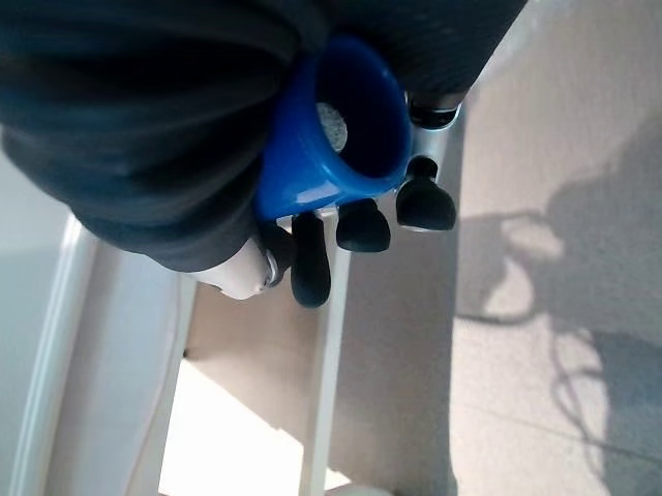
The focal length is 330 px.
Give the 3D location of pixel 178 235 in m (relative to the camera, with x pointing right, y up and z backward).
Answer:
(-0.032, 0.007, -0.076)

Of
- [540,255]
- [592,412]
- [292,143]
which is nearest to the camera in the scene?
[292,143]

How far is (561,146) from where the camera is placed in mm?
502

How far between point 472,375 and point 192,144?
2.011 ft

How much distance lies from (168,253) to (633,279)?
1.798 ft

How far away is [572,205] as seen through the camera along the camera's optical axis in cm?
47.9

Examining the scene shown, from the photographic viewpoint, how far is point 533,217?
1.704ft

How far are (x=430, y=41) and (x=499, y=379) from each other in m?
0.564

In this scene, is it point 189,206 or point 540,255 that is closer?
point 189,206

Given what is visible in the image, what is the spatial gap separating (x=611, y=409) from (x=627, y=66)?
46.1 centimetres

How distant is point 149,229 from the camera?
7.3 centimetres

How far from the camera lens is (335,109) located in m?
0.095

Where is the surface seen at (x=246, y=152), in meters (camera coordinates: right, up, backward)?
(-0.015, 0.024, -0.070)

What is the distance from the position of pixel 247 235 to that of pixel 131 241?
0.113 ft

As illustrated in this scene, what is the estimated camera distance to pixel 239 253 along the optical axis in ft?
0.348

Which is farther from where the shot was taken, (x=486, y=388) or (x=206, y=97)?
(x=486, y=388)

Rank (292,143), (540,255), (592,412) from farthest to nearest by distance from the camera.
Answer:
1. (540,255)
2. (592,412)
3. (292,143)

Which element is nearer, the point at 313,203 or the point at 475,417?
the point at 313,203

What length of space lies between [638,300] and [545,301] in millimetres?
103

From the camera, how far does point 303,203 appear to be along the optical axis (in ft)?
0.309

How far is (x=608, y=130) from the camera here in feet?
1.488

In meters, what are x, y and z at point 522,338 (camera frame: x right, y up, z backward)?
(0.317, -0.115, -0.505)

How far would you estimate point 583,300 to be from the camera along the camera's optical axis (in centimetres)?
45.1
